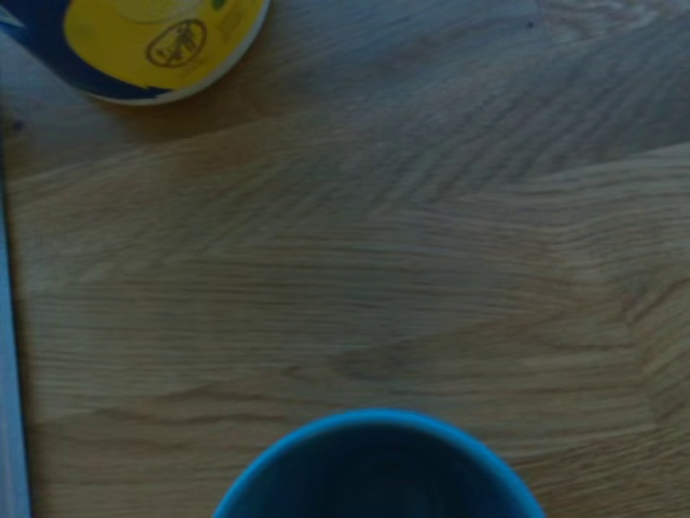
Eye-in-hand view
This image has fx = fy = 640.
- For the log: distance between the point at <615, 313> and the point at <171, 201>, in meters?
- 0.167 m.
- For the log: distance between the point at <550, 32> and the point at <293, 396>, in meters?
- 0.165 m.
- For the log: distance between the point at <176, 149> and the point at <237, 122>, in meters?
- 0.026 m.
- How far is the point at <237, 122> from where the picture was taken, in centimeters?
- 24.9 cm.
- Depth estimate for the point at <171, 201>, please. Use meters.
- 0.247 m.
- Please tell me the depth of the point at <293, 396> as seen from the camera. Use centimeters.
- 23.2 cm.
